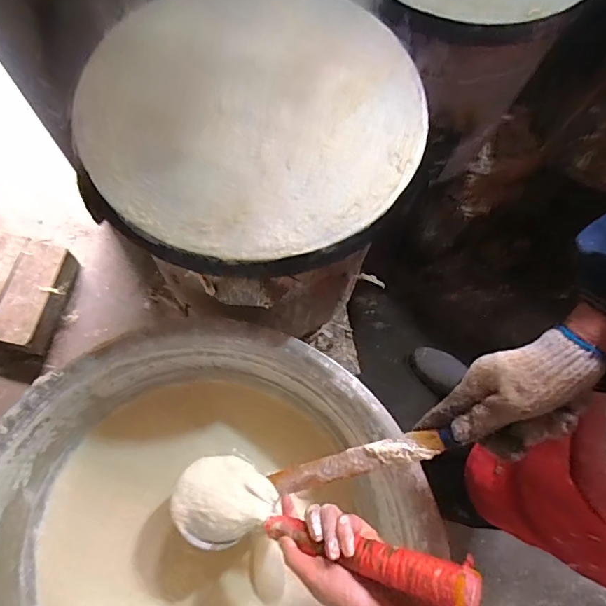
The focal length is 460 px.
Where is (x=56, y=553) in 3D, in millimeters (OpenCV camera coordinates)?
(-349, 354, 629)

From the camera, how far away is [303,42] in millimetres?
535

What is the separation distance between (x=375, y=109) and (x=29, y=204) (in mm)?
1391

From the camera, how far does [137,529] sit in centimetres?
63.4

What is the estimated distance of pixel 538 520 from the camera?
58.5 cm

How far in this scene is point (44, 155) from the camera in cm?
146.4

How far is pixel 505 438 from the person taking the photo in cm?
42.3

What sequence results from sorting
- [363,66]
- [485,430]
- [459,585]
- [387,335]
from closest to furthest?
[459,585] → [485,430] → [363,66] → [387,335]

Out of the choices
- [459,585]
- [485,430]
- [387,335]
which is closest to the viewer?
[459,585]

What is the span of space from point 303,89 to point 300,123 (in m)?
0.05

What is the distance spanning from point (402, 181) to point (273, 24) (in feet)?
0.80

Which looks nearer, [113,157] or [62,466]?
[113,157]

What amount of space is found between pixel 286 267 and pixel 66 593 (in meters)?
0.56

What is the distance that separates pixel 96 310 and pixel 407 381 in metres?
0.98

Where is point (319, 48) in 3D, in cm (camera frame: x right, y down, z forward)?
(1.9, -29.7, 53.5)

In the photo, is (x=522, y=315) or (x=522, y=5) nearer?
(x=522, y=5)

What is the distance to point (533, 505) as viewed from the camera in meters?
0.58

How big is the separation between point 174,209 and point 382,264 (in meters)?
1.09

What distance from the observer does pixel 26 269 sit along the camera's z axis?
132.3cm

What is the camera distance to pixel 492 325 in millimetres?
1559

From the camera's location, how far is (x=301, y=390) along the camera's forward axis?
0.65 meters

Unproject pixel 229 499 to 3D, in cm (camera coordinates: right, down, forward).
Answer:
(-8.6, 22.9, 52.7)

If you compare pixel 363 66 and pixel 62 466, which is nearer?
pixel 363 66
